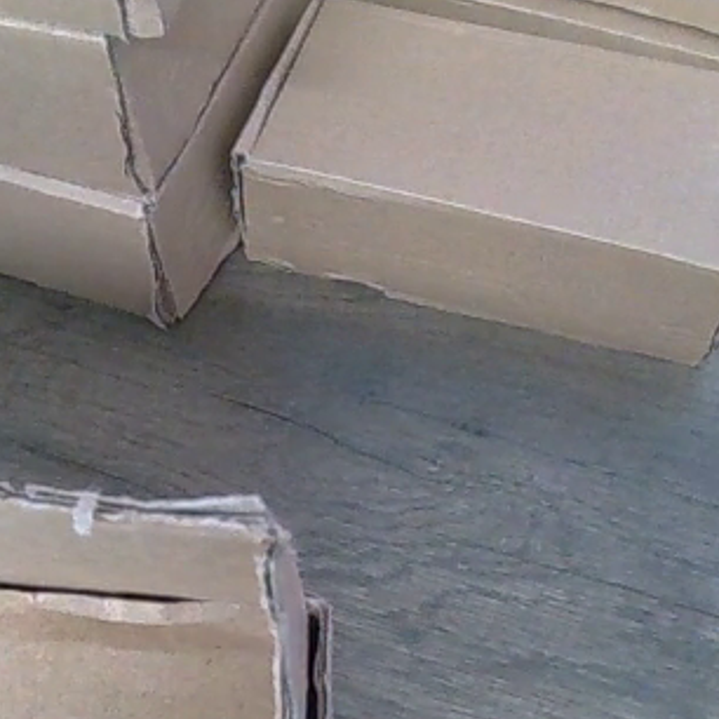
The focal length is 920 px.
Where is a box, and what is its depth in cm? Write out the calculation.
Pixel: (576, 191)
Edges: (476, 313), (531, 39)
Apparent span = √((531 − 476)² + (313 − 39)²) = 279 px
Real span ≈ 10.4 cm
Distance from the camera = focal length × real span ÷ apparent span = 920 × 10.4 ÷ 279 = 34.3 cm
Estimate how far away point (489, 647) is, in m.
0.300
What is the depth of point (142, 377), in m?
0.352
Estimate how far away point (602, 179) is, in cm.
31.4
